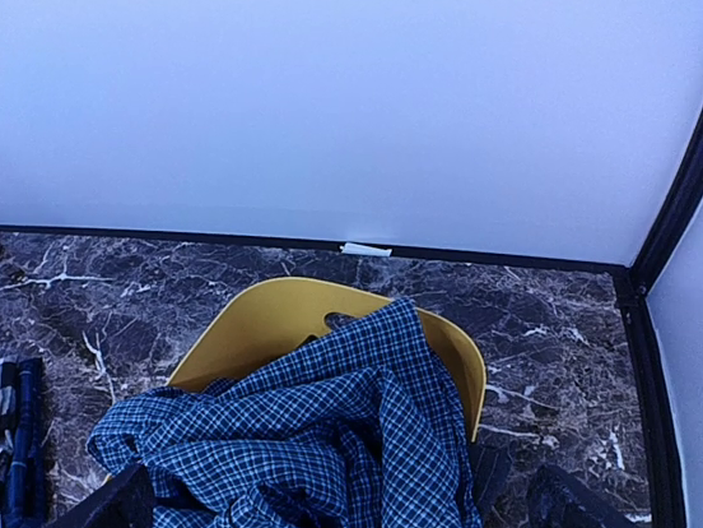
distance camera to the spot at [113, 106]: 18in
the spot at [28, 390] camera range: 15in
less depth (the spot at [660, 193] vs the spot at [606, 447]): The spot at [606, 447]
measured distance the spot at [660, 193] to the spot at [650, 60]: 7in
shallower of the spot at [291, 490] and the spot at [347, 15]: The spot at [291, 490]
